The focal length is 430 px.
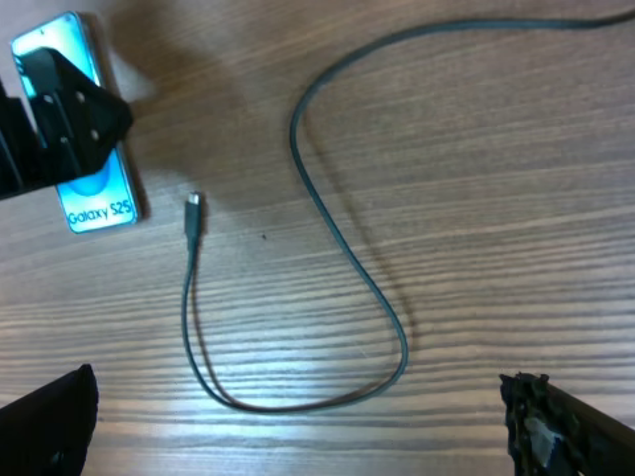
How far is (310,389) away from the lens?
30.3cm

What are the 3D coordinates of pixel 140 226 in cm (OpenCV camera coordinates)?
(-13.0, -0.8, 31.0)

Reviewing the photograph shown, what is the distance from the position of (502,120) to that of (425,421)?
19.2cm

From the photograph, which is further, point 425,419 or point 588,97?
point 425,419

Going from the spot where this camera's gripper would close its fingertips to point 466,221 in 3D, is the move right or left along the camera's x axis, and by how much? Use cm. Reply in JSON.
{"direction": "right", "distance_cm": 8.7}

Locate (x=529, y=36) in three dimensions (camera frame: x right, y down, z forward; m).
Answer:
(0.104, -0.099, 0.213)

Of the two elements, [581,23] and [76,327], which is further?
[76,327]

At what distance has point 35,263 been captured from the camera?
35.2 cm

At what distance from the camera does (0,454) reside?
0.064m

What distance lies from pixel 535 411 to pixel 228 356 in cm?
26.1

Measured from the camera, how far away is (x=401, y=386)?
28.2cm

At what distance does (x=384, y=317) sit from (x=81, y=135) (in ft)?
0.663

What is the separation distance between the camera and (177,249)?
30.6cm

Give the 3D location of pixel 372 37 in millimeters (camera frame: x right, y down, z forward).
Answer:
(30, -109, 233)

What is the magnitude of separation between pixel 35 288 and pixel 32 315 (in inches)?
1.10

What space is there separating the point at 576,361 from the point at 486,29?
188 mm

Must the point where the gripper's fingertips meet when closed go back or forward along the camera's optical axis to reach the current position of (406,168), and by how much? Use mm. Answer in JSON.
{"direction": "forward", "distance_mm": 151}

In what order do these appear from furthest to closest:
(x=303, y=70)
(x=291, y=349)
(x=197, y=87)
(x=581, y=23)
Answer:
1. (x=291, y=349)
2. (x=197, y=87)
3. (x=303, y=70)
4. (x=581, y=23)

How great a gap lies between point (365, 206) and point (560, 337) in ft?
0.434

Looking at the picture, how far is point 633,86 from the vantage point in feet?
0.677

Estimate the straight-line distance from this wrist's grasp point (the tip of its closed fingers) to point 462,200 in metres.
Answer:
0.178

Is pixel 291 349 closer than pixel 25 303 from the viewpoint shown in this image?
Yes

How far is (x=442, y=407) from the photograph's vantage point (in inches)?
10.92

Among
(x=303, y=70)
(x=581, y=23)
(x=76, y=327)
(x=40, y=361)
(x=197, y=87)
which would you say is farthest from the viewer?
(x=40, y=361)

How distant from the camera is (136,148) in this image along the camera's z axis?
0.294 m

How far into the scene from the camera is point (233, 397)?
0.326 meters

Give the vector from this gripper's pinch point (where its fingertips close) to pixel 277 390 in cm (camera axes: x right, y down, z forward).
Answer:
(-2.6, 7.7, 21.7)
